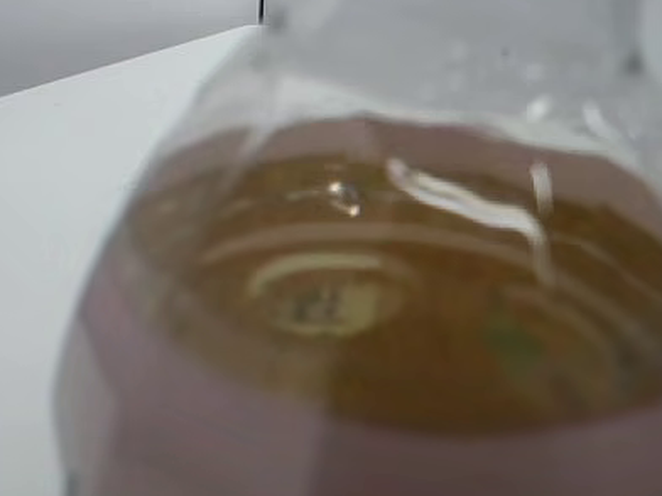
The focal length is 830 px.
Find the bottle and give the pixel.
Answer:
(414,422)

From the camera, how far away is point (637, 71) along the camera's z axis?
60.3cm

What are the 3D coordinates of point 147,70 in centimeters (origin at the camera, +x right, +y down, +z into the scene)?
(-12.7, -12.4, 58.5)

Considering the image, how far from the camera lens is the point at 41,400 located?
0.286m

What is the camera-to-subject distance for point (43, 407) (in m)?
0.283

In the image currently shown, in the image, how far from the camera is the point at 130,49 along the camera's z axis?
0.692 m

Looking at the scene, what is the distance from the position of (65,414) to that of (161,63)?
0.362m

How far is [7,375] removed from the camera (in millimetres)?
295

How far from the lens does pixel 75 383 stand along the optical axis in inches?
11.87

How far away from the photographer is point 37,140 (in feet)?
1.523

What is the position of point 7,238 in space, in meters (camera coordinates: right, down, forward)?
(-0.142, -0.004, 0.373)

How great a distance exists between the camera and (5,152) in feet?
1.470

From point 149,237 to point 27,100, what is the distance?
185mm

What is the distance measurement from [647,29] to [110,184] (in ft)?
1.276
